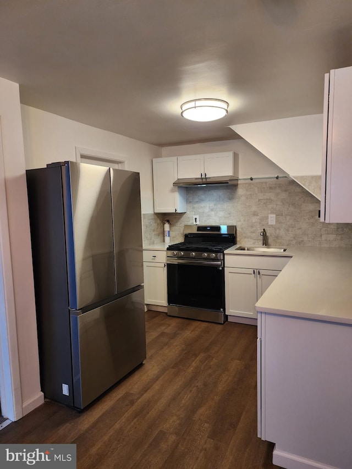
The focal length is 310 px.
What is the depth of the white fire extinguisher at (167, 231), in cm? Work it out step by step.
Edges: (167, 220), (167, 243)
Physical size ≈ 35.9 cm
Size in the image = 243 − 220 = 23 px
Distance from the camera = focal length × physical size ÷ size in the image = 310 × 35.9 ÷ 23 = 483.9 cm
